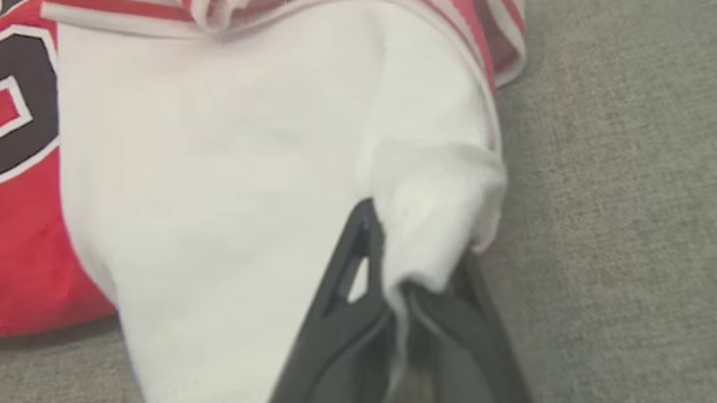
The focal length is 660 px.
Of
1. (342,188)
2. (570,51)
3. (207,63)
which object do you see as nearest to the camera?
(342,188)

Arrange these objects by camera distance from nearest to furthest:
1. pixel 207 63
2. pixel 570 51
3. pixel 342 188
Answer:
pixel 342 188, pixel 207 63, pixel 570 51

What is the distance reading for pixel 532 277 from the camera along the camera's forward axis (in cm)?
13.6

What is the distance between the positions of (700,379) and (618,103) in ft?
0.204

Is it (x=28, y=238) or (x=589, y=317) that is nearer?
(x=589, y=317)

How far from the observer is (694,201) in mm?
130

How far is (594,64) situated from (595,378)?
7.5 centimetres

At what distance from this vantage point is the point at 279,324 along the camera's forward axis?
11.3 cm

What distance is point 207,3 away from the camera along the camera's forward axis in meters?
0.128

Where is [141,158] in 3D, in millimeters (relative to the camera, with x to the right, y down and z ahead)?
(-43, -9, 133)

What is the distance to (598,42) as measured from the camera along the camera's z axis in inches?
6.32

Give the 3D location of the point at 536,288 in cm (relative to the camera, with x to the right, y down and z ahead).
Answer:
(3.5, 1.7, 13.4)

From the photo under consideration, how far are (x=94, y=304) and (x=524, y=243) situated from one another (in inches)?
4.01

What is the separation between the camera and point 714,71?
143 millimetres

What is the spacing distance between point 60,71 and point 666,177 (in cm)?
13.6

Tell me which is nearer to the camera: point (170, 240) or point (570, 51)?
point (170, 240)

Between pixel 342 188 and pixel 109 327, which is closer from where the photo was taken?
pixel 342 188

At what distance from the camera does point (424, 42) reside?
11.1 cm

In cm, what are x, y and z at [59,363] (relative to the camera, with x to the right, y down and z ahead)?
(-7.4, 3.9, 17.4)

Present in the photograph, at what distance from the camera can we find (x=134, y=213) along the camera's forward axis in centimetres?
12.8

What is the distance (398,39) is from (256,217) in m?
0.040

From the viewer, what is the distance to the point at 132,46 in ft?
0.481
